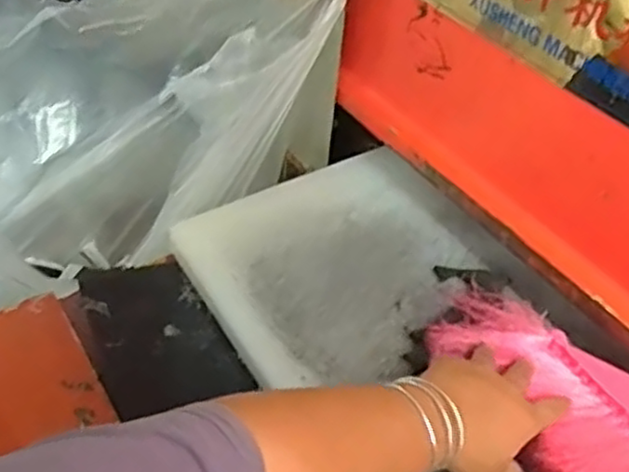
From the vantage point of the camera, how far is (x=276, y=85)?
76.6 centimetres

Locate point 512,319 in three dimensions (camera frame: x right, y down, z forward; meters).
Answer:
(0.176, 0.076, 0.662)

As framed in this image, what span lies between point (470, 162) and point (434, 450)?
0.350m

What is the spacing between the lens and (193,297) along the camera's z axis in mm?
726

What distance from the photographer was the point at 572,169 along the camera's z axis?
0.640 meters

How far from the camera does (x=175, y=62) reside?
2.529ft

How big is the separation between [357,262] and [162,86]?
11.65 inches

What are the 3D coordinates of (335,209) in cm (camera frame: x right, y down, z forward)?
(2.1, -2.9, 78.1)

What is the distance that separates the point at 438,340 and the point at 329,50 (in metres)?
0.342

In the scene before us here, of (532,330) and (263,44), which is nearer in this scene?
(532,330)

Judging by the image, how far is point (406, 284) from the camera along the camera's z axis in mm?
720

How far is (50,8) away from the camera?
694mm

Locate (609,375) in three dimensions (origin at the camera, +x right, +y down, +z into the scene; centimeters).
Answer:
(25.1, 12.0, 63.9)

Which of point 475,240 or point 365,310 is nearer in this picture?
point 365,310

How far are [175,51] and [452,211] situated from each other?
1.148 feet

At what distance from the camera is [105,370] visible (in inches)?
24.84

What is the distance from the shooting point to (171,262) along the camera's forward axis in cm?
76.6

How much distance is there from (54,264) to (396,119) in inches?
20.55

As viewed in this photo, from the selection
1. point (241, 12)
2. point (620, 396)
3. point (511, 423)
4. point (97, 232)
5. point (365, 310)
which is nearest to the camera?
point (511, 423)

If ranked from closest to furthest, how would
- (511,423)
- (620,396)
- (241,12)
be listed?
(511,423) < (620,396) < (241,12)

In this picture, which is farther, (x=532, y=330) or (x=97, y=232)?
(x=97, y=232)

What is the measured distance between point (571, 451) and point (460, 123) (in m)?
0.329

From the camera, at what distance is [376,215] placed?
78.6cm
